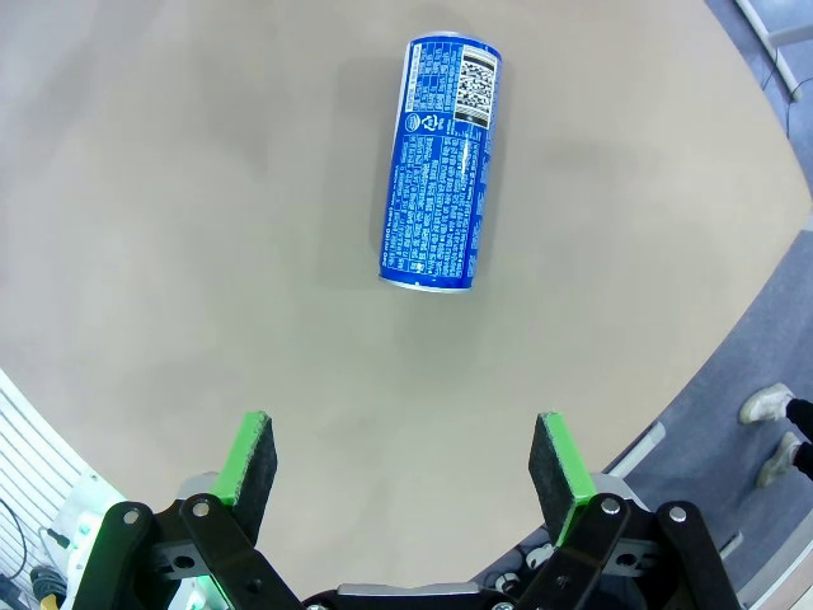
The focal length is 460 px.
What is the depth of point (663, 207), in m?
0.292
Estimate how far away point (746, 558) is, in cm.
166.3
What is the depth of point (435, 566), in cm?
33.9
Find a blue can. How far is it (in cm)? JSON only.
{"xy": [450, 83], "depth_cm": 20.8}
